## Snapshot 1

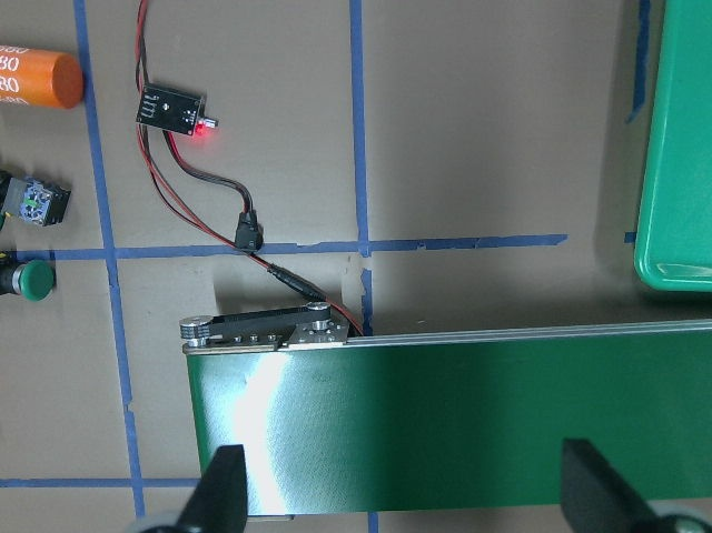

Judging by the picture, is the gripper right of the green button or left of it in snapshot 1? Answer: right
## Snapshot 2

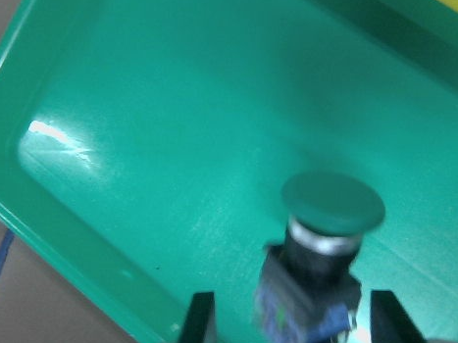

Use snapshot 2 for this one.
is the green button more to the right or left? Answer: right
